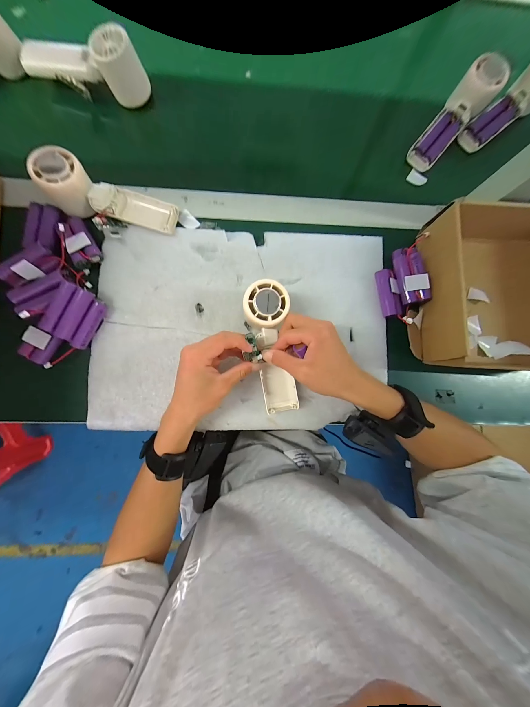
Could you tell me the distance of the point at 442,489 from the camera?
0.928 feet

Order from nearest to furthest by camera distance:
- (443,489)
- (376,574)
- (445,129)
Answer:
(376,574)
(443,489)
(445,129)

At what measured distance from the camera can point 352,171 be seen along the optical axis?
2.231 feet

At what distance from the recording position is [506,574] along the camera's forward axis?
0.167 metres

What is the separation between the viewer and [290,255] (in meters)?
0.334

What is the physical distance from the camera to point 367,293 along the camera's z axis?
0.326 meters

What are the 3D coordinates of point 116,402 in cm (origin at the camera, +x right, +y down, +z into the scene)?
(-19.7, 6.6, 30.1)

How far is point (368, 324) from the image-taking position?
0.324 metres

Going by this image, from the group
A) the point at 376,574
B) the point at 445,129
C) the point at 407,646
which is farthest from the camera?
the point at 445,129

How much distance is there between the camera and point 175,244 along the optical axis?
1.055 ft

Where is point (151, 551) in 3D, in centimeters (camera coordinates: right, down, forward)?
(-13.7, 23.8, 27.3)

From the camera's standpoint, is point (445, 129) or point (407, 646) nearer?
point (407, 646)

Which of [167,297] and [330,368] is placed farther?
[167,297]

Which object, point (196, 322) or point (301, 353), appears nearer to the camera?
point (301, 353)

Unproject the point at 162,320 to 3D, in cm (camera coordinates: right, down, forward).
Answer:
(-14.0, -4.5, 31.1)

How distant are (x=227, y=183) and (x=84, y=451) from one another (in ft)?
4.095

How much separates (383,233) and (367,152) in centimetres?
49.9

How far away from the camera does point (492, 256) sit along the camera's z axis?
363 millimetres

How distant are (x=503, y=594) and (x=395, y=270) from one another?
334 mm

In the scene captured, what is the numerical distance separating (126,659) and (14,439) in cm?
107.0

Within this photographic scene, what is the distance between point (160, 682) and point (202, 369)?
0.222 metres

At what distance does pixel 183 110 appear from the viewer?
19.58 inches

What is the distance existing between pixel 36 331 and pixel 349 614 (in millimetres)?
441
